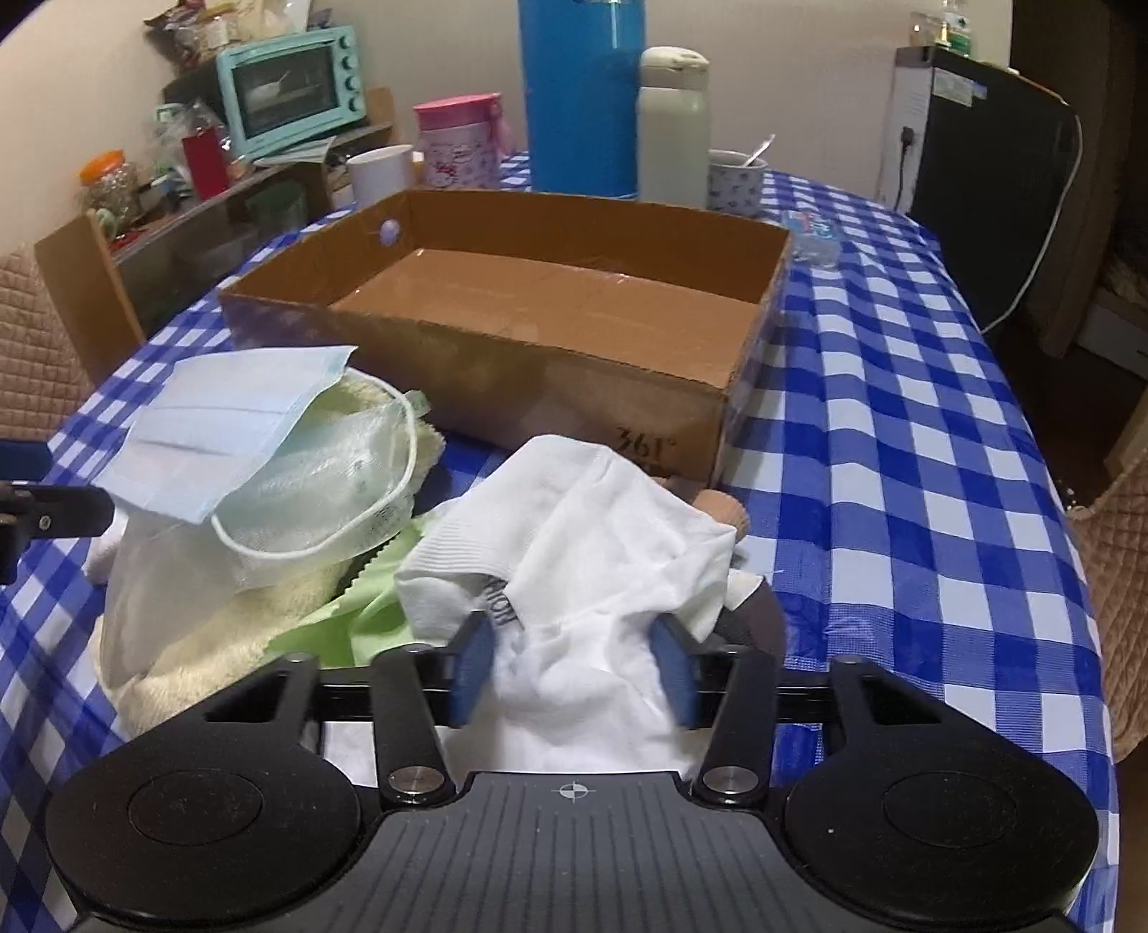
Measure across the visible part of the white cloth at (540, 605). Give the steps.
Real size ≈ 8.9 cm
Endpoints: (404, 609), (721, 601)
Apparent size = √((721 - 404)² + (609 - 601)²) = 317 px
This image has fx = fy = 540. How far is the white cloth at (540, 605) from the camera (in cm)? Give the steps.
Depth = focal length × real size / apparent size = 540 × 8.9 / 317 = 15.2 cm
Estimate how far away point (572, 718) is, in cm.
12.1
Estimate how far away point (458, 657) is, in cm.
9.8
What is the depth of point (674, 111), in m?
0.368
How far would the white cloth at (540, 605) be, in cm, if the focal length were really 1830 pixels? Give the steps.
Depth = focal length × real size / apparent size = 1830 × 8.9 / 317 = 51.4 cm
